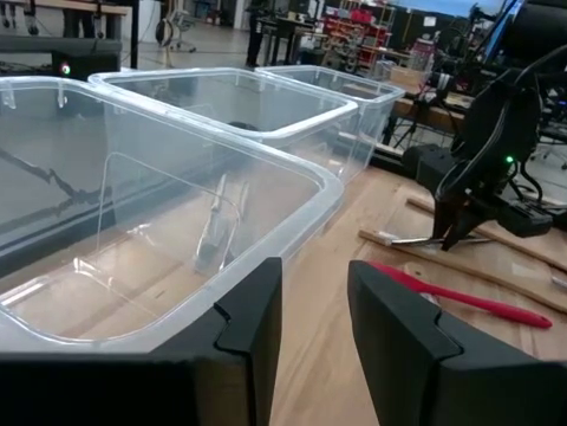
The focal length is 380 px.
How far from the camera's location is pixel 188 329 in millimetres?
66

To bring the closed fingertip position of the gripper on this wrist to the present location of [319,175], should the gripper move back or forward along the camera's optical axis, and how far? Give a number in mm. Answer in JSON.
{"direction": "forward", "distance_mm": 109}

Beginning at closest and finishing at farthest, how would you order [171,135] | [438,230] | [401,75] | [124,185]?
[171,135] < [124,185] < [438,230] < [401,75]

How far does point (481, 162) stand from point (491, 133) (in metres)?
0.030

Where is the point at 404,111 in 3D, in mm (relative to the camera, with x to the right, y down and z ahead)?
(463, -387, 1467)

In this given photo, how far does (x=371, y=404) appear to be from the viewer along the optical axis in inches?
10.36

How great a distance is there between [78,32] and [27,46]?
330 mm

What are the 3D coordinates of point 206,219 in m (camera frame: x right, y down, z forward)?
(-0.067, 0.006, 0.330)

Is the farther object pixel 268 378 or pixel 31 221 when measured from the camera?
pixel 31 221

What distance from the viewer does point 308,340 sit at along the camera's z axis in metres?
0.305

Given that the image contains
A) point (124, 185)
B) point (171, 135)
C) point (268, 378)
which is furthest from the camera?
point (124, 185)

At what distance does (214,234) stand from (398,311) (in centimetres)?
26.5

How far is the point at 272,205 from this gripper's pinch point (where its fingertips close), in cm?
15.6

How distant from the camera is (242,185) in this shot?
27.5cm

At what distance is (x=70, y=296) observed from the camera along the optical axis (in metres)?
0.300

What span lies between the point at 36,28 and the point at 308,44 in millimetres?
2168

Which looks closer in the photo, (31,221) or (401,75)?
(31,221)

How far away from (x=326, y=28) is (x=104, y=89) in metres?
3.655

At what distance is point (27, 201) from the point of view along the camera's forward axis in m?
0.329

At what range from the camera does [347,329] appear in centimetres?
32.4

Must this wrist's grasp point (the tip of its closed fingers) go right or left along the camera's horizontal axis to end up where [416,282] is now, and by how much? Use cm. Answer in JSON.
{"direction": "right", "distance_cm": 12.6}

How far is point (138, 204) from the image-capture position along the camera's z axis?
37.7cm

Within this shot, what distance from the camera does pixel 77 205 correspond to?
0.370m

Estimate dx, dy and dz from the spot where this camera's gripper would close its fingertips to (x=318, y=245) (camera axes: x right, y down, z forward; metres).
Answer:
(0.030, 0.017, 0.327)

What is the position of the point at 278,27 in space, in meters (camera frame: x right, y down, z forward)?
(-0.049, -1.695, 3.510)

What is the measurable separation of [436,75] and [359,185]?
4.179 feet

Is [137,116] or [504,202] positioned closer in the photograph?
[137,116]
